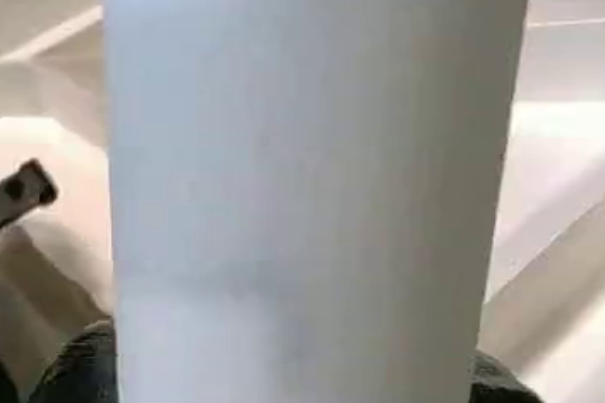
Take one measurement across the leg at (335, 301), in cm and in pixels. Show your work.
Real size ≈ 3.9 cm
Edges: (115, 301), (482, 301)
Size in pixels = 482 - 115 = 367 px
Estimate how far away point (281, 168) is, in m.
0.060
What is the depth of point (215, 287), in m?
0.065
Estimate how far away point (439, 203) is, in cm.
6.3
